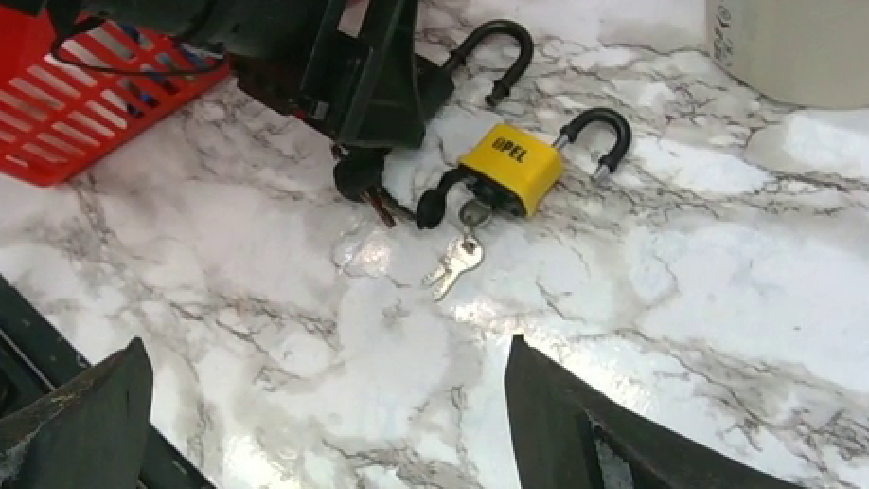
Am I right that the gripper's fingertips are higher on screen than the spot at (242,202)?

No.

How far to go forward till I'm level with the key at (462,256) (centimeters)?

19.1 cm.

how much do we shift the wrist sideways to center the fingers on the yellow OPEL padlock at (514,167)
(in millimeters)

Right: 90 mm.

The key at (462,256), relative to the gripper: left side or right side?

Right.

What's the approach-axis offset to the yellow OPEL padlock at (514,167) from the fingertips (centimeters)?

21.1 cm.

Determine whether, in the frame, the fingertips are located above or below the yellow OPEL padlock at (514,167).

Below.

